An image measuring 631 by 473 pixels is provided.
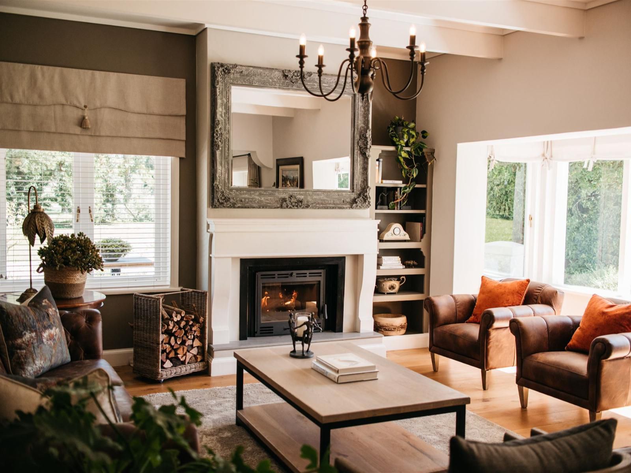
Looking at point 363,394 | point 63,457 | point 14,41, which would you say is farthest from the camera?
point 14,41

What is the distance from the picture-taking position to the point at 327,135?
547 centimetres

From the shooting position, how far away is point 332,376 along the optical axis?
3309mm

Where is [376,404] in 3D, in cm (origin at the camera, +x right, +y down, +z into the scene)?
(29, 80, 290)

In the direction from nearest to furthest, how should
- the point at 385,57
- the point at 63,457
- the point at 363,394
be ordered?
the point at 63,457 < the point at 363,394 < the point at 385,57

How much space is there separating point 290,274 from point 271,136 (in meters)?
1.21

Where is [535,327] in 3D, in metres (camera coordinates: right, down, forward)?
(1.50, 0.62, 4.18)

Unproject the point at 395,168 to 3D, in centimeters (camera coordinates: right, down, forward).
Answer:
(81, -69, 620)

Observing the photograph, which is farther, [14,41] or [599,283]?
[599,283]

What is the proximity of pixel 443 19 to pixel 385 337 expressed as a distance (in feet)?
9.82

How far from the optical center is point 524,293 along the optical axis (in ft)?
16.2

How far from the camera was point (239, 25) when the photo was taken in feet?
15.4

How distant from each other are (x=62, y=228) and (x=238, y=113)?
5.65 ft

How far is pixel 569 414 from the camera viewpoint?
4230mm

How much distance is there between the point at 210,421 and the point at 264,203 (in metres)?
1.97

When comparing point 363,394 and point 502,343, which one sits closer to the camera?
point 363,394

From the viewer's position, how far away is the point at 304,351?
3.83 meters

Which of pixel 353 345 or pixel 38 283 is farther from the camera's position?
pixel 38 283

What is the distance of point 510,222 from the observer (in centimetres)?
684

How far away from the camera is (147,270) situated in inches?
210

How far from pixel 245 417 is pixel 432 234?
10.0 feet

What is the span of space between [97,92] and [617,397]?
4340 millimetres

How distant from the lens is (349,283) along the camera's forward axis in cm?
566
